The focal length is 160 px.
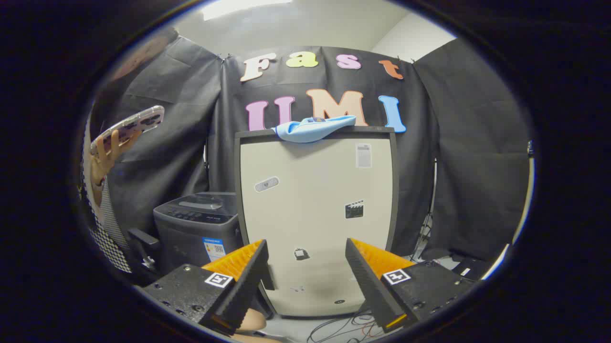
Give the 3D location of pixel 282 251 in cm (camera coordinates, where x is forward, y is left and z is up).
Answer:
(33.8, 6.5, -20.6)

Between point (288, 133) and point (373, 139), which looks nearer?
point (288, 133)

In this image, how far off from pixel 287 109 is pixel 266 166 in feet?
1.996

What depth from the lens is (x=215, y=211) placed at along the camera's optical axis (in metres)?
0.421

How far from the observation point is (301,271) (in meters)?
0.341

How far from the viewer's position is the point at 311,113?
0.777 m

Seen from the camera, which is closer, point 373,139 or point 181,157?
point 373,139

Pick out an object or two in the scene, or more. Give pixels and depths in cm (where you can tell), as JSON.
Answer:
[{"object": "stickered cream panel", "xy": [315, 214], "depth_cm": 33.4}, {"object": "plain white ceiling", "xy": [325, 24]}, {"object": "dark washing machine", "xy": [197, 228], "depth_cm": 32.6}]

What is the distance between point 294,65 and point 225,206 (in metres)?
1.042

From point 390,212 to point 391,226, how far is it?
46 millimetres

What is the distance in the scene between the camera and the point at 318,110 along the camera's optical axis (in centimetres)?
76.1

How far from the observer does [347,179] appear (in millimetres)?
328

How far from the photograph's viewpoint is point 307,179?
0.329 m

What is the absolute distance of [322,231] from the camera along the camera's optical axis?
1.102 ft

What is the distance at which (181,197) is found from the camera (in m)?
0.522

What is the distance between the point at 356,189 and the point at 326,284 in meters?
0.325

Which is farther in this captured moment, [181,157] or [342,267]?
[181,157]

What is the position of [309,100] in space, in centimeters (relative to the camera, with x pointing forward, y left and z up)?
(77.1, -0.3, 49.5)
